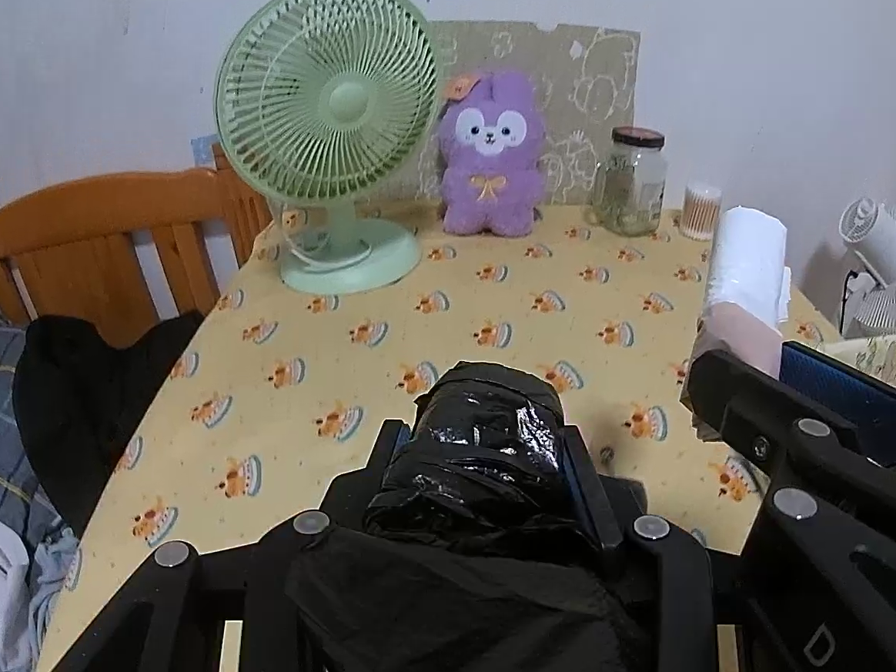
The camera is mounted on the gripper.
Between the purple plush rabbit located at [490, 134] and the green desk fan located at [327, 88], the distance is 26.8 centimetres.
Measured across, the purple plush rabbit comes to 12.6 centimetres.
Between the purple plush rabbit and the green desk fan, the object deeper in the scene is the purple plush rabbit.
